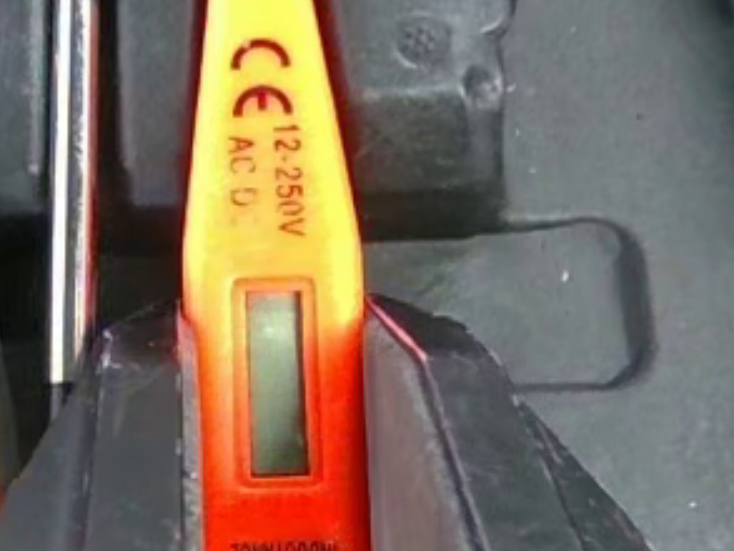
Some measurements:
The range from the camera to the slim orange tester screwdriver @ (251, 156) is 9 cm.
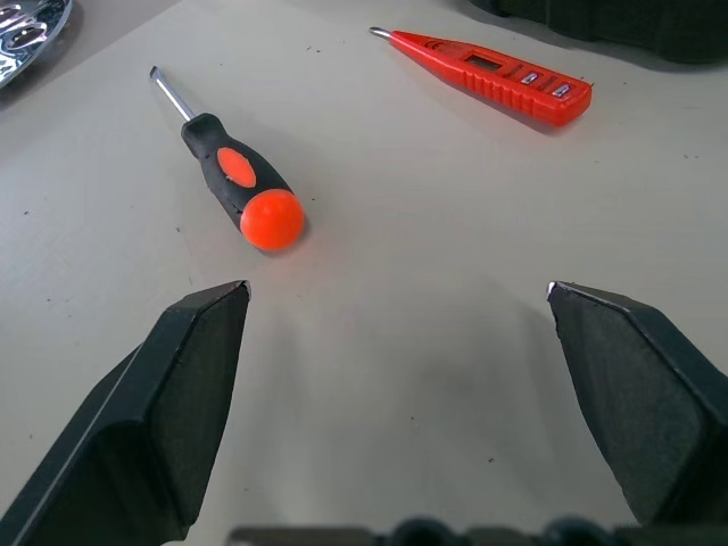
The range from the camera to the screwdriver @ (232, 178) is 15 cm.
